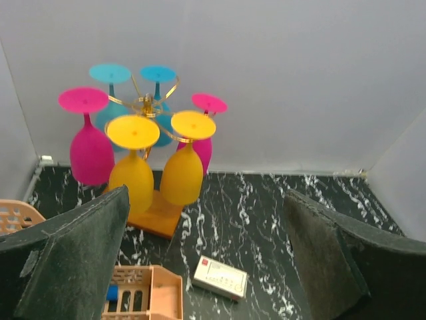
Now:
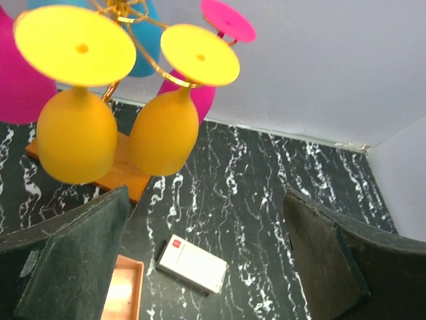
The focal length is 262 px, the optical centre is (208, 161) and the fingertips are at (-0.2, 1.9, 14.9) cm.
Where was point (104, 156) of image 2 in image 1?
[145, 195]
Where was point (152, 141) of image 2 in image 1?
[174, 181]
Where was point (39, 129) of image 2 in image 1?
[110, 182]
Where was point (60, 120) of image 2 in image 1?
[122, 172]
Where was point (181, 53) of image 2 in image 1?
[182, 125]
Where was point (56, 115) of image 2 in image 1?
[120, 170]
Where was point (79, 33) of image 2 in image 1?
[132, 126]
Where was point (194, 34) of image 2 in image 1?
[188, 114]
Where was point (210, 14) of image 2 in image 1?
[197, 101]
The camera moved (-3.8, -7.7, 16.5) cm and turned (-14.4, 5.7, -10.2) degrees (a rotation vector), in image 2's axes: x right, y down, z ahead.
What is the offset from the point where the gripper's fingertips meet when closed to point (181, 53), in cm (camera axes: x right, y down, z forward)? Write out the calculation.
In image 1: (182, 125)
Lens distortion: small, but the parallax is too slight for a reliable depth
Estimated depth ≈ 22.1 cm
Right of the camera = (x - centre x) * depth / focal length = (181 - 208) * 22.1 / 262 = -2.3 cm
Down from the camera = (y - centre y) * depth / focal length = (53 - 161) * 22.1 / 262 = -9.1 cm
Offset = (right, down, depth) - fingertips = (-2.3, -9.1, 22.1) - (-0.2, 1.9, 14.9) = (-2.1, -11.0, 7.2) cm
Between the fingers? no
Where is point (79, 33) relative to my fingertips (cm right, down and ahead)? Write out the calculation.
In image 1: (132, 126)
Lens distortion: small, but the parallax is too slight for a reliable depth
Estimated depth ≈ 18.5 cm
Right of the camera ≈ -9.2 cm
Down from the camera ≈ -9.2 cm
Offset = (right, down, depth) - fingertips = (-9.2, -9.2, 18.5) - (-0.2, 1.9, 14.9) = (-9.0, -11.1, 3.6) cm
Between the fingers? no
